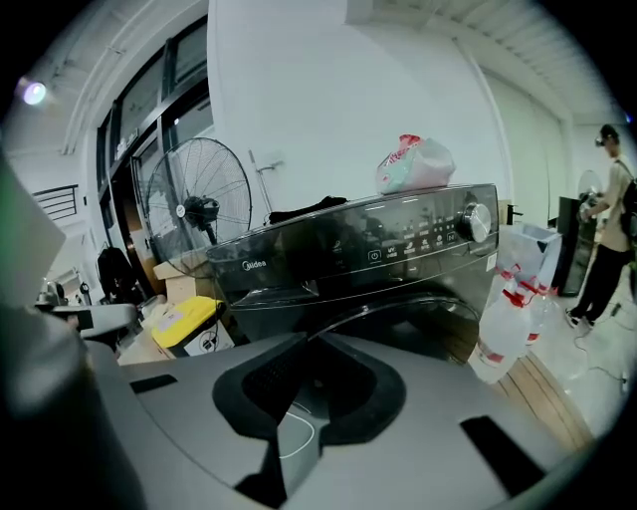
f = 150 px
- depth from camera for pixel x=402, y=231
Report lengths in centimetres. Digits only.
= 19.2
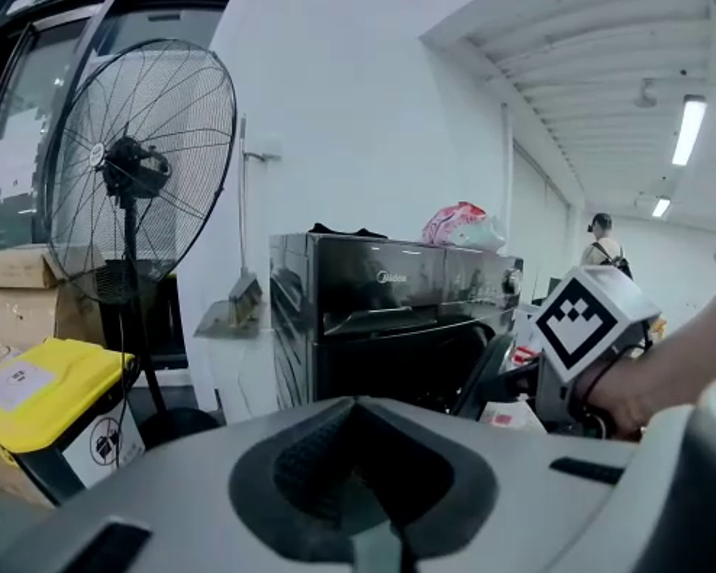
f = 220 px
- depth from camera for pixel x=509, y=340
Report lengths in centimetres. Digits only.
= 29.8
